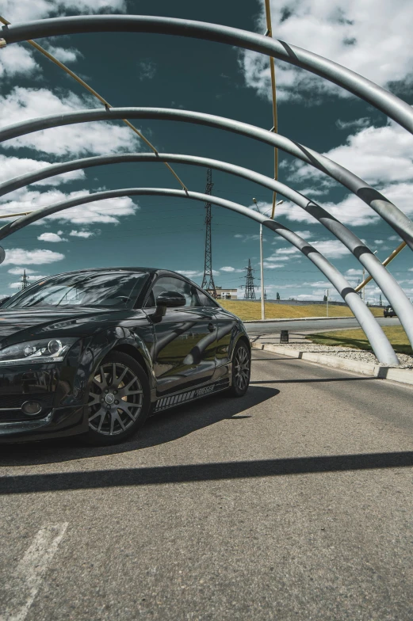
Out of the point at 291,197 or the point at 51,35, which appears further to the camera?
the point at 291,197

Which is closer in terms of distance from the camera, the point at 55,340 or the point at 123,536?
the point at 123,536

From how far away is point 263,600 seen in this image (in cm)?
169

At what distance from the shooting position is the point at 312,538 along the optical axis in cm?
220

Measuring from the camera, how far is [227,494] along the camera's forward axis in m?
2.76

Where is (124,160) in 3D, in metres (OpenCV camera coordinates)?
(-4.13, -7.60, 22.88)

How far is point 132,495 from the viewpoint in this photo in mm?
2736

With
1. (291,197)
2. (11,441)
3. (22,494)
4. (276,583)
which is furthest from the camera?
(291,197)

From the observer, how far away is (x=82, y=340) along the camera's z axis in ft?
11.5

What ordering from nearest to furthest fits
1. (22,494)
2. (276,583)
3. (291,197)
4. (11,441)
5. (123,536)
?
(276,583) → (123,536) → (22,494) → (11,441) → (291,197)

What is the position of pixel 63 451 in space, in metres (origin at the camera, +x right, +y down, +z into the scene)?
(-1.15, 1.14, 3.63)

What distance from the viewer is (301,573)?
73.7 inches

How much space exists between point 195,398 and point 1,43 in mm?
11538

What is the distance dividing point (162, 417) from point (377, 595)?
3536 mm

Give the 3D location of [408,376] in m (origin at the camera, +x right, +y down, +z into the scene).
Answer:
(3.66, 1.20, 8.19)

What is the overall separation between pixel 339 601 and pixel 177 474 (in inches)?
62.2

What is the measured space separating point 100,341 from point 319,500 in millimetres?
1986

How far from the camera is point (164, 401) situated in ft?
14.5

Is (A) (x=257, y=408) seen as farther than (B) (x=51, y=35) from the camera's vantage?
No

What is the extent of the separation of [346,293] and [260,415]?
33.5 ft

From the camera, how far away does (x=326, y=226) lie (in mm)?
14438

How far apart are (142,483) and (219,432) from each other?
1.44 meters

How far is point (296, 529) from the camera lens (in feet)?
7.52
